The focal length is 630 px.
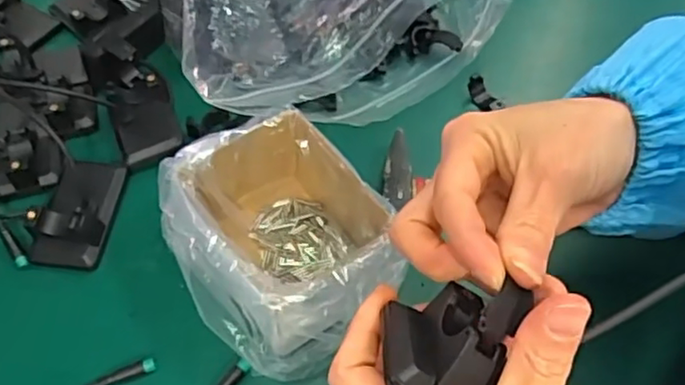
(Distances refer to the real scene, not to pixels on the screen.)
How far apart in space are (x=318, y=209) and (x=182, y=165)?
106 millimetres

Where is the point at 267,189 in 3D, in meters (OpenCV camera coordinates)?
(-0.054, -0.002, 0.462)

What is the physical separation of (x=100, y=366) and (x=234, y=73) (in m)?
0.22

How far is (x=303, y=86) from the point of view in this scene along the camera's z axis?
47.5 cm

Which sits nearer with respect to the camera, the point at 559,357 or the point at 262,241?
the point at 559,357

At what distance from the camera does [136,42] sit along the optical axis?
0.54 meters

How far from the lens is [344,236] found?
0.43 meters

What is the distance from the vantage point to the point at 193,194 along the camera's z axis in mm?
377

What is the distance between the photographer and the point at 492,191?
0.27 metres

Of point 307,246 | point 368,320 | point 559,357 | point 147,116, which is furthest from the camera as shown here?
point 147,116

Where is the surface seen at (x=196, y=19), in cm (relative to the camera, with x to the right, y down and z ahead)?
(-10.9, -12.9, 47.3)

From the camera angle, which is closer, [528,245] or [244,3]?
[528,245]

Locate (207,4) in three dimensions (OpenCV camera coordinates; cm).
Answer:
(-10.3, -14.4, 48.4)

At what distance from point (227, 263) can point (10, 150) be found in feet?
0.72

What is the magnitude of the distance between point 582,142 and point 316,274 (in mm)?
215

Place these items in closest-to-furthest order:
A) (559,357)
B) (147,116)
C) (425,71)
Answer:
(559,357)
(147,116)
(425,71)

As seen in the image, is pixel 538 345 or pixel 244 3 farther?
pixel 244 3

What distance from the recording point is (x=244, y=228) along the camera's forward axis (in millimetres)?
446

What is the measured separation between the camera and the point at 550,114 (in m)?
0.26

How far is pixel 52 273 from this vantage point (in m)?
0.43

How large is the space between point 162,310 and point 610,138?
29.8 centimetres

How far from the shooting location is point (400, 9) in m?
0.48
